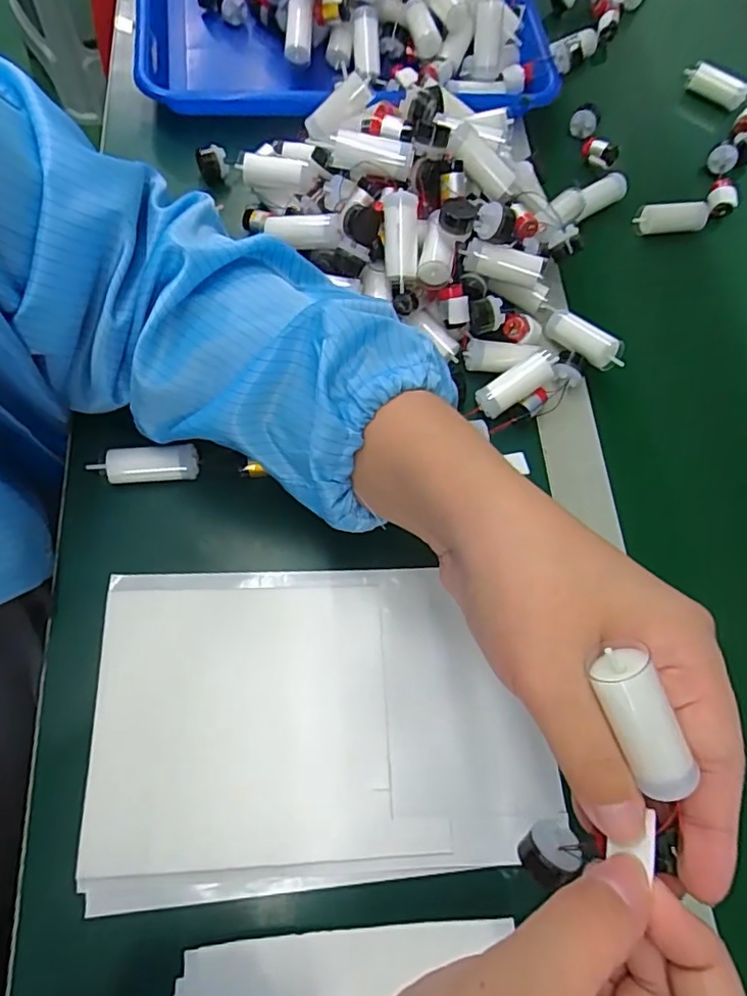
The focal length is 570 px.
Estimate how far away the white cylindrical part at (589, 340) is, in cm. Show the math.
Opposite edges: (547, 320), (624, 364)
Actual span ≈ 5.9 cm
Span in the image = √((624 − 547)² + (364 − 320)²) = 89 px
Depth = focal length × actual span / span in the image = 570 × 5.9 / 89 = 37.8 cm
